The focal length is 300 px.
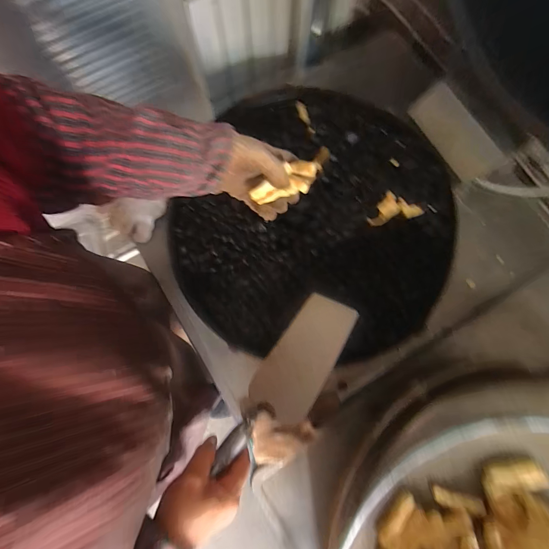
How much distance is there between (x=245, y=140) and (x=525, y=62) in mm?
604

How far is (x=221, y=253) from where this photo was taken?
55.8 cm

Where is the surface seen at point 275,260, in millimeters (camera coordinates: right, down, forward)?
(1, -26, 542)

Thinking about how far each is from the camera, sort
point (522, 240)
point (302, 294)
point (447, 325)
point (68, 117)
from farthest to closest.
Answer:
point (522, 240) > point (447, 325) > point (302, 294) > point (68, 117)

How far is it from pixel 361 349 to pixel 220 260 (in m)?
0.30

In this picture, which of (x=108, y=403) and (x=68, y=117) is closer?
(x=108, y=403)

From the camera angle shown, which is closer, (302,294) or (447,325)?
(302,294)

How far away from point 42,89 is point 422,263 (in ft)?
1.92

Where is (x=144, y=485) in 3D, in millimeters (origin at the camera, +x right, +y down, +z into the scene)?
(-105, 170, 241)

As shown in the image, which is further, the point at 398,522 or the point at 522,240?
the point at 522,240

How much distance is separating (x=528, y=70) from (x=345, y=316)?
60.8 centimetres

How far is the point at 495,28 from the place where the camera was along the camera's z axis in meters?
0.60

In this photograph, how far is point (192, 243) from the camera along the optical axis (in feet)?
1.86

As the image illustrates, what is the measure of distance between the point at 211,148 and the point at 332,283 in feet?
0.98

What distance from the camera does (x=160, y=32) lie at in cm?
65.2

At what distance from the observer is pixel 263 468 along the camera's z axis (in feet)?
1.75

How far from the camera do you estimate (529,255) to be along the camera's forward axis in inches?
26.33

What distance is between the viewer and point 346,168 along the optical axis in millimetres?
574

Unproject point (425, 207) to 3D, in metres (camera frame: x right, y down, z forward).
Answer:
(0.294, -0.129, 0.580)

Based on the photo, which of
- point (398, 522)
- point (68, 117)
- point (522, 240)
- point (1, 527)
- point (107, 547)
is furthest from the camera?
point (522, 240)

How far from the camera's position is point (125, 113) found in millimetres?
329

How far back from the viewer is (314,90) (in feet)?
1.98

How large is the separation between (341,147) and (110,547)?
24.86 inches
